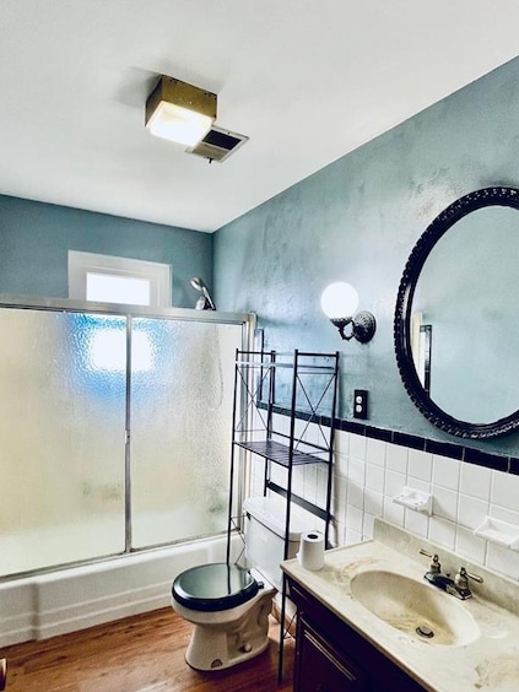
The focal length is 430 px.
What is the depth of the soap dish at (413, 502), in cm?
154.3
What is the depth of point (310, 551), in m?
1.468
